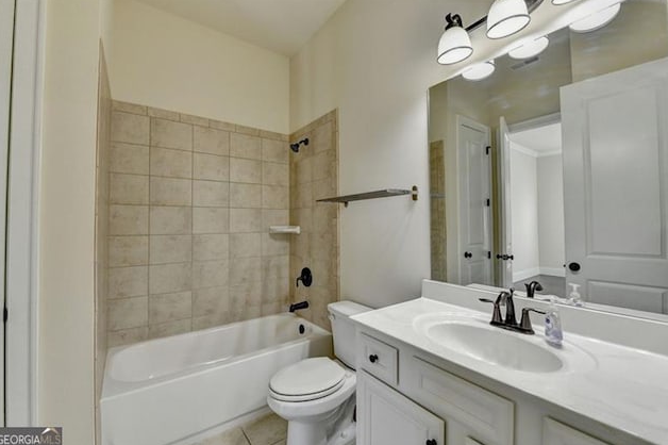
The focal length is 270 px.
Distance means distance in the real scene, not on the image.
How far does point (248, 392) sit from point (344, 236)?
116 cm

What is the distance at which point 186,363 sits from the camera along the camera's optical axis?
2.05 m

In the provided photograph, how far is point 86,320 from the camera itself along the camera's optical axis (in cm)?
107

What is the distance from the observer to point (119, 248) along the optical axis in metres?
1.90

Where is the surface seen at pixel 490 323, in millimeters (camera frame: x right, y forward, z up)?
(591, 1022, -380)

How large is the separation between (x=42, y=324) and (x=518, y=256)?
185cm

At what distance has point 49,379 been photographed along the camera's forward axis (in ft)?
3.28

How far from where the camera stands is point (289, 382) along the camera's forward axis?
138 cm

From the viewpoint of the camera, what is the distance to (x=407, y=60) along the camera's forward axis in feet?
5.02

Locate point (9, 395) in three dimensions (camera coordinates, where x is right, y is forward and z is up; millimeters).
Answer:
(-1045, 885, -557)

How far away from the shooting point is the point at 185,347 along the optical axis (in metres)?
2.06

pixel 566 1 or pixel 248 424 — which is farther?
pixel 248 424

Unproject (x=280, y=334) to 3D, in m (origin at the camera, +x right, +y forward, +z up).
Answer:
(-0.47, 2.40, -0.99)

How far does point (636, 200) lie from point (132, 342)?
2.74m

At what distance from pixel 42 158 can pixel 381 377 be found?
4.80 ft

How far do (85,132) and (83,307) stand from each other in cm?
68

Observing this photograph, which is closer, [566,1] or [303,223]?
[566,1]

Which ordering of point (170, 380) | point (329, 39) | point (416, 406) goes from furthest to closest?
point (329, 39) → point (170, 380) → point (416, 406)

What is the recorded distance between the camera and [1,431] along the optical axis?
870 millimetres

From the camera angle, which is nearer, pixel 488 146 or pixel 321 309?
pixel 488 146

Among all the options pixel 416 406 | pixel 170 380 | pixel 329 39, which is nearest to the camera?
pixel 416 406

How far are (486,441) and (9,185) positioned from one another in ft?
5.33

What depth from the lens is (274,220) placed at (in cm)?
258
